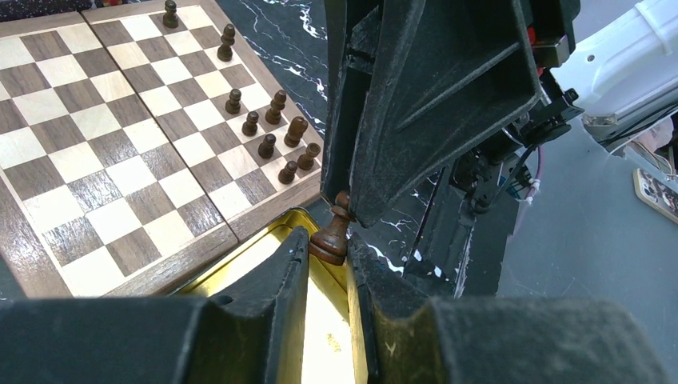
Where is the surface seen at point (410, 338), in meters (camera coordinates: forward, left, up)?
(0.044, -0.010, -0.018)

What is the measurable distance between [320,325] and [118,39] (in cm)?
34.7

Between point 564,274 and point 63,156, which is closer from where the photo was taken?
point 63,156

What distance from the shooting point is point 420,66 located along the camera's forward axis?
0.370 feet

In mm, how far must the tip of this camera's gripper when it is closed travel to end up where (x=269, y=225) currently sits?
166

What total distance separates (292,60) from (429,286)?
33.3 cm

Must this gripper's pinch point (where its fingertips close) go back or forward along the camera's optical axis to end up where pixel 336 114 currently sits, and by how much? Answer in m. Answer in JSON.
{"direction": "back", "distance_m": 0.020}

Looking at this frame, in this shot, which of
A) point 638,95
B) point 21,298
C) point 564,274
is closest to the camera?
point 21,298

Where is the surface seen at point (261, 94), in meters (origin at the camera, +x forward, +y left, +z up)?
(0.385, 0.079, 0.112)

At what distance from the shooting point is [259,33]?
0.458 m

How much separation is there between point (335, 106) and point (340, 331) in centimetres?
25.6

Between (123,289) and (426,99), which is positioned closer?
(426,99)

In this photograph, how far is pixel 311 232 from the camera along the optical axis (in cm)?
32.4

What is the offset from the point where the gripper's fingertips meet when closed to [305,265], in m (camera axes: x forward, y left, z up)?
(-0.034, 0.007, -0.005)

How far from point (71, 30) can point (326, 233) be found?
365 mm

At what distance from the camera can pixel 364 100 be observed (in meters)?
0.130

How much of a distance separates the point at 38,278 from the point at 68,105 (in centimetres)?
15.2

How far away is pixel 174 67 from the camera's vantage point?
0.357 m

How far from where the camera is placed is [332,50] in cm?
13.2

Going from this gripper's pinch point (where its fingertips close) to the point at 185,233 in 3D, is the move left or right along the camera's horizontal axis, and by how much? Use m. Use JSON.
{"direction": "left", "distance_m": 0.122}

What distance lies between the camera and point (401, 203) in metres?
0.426

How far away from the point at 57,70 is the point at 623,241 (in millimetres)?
800

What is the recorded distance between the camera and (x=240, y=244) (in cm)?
31.1

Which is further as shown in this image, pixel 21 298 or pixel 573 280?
pixel 573 280

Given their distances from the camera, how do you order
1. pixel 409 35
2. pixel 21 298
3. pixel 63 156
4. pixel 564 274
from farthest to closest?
pixel 564 274, pixel 63 156, pixel 21 298, pixel 409 35

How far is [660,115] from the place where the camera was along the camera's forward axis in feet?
2.003

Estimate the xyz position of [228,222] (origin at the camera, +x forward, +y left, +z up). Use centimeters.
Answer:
(31.0, 9.3, -2.4)
